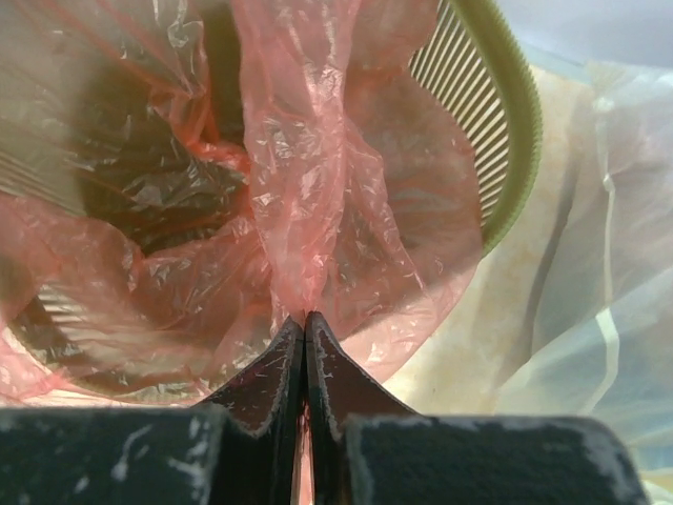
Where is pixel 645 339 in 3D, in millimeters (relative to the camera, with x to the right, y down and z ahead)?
(208, 59, 313)

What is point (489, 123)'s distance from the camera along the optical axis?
22.0 centimetres

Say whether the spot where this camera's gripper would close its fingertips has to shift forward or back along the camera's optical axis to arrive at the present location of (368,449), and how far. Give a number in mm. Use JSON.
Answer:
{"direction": "back", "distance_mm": 116}

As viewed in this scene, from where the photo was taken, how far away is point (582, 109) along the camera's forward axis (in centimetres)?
51.9

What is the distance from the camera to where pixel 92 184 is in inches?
10.49

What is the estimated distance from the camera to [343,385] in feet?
0.281

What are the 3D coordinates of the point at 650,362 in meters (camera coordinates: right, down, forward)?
(0.208, 0.073, 0.307)

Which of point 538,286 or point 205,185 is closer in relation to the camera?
point 205,185

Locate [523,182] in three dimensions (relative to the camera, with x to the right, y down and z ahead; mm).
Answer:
(78, -29, 193)

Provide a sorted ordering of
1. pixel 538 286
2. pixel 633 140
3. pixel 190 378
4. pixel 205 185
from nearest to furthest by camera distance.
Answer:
pixel 190 378 → pixel 205 185 → pixel 633 140 → pixel 538 286

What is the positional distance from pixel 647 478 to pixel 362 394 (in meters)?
0.264

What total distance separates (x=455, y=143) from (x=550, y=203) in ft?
1.044

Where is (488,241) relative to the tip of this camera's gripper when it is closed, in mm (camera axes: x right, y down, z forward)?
(74, -26, 46)

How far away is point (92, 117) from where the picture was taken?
259 mm

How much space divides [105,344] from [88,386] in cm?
1.9

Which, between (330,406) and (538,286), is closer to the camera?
(330,406)

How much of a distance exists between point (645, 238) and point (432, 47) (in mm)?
207

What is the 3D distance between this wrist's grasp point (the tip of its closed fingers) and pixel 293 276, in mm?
16

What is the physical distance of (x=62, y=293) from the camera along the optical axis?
0.621ft

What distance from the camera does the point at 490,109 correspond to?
0.717 feet

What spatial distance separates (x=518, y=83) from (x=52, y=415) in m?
0.214

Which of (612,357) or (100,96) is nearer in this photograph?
(100,96)

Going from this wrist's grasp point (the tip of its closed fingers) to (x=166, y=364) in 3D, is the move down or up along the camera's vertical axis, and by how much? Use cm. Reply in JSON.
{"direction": "down", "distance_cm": 2.6}

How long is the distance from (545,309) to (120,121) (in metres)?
0.374

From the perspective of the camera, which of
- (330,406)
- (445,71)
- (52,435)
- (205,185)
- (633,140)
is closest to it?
(52,435)

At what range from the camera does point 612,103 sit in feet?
1.328

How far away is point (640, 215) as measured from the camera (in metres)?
0.332
